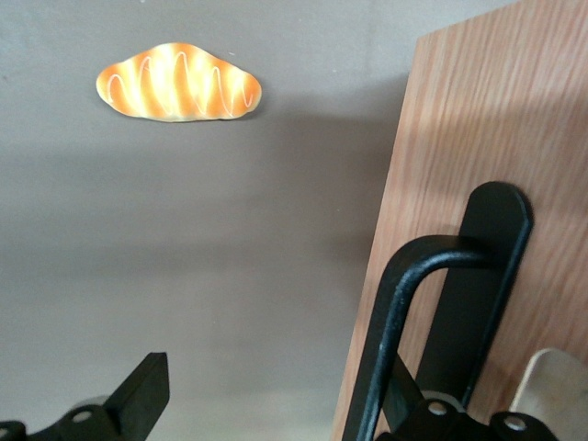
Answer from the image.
1. Find the real distance, not the image one, between the spot at 311,20 and the spot at 291,84. (Unit: inches) Round it.
about 2 inches
2. Looking at this photo, what's the depth of the black handle seen at 469,303, in inches? Round it.
about 5 inches
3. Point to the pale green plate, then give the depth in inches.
I can't spot any pale green plate.
4. In this image, is the spot at 507,203 over 6.3 inches away from the camera? Reply YES or NO.
NO
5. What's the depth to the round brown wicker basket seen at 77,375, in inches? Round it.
I can't tell, because I don't see any round brown wicker basket.
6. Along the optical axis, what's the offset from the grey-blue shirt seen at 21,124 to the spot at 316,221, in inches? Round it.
The camera can't see the grey-blue shirt from here.
